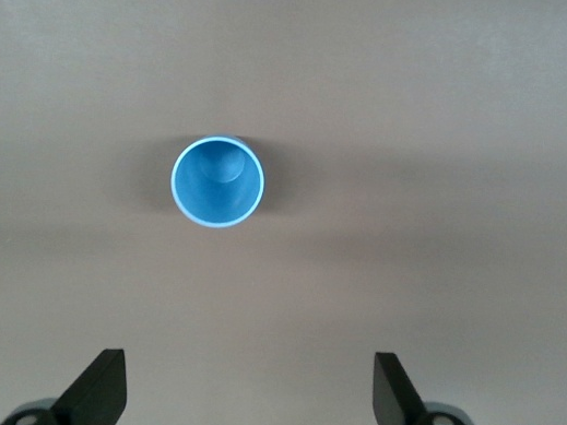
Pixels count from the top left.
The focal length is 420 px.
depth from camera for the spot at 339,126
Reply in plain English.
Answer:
I'd say 0.450 m.
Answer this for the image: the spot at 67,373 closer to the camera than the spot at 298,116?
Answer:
no
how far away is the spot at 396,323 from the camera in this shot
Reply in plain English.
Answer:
Depth: 0.525 m.
